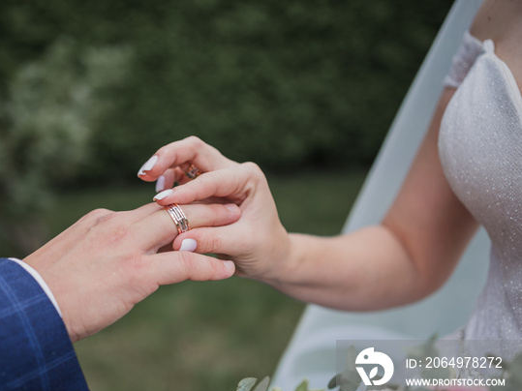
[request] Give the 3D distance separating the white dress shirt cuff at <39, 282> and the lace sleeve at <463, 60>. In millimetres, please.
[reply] ~494 mm.
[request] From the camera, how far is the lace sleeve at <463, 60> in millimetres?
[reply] ~736 mm.
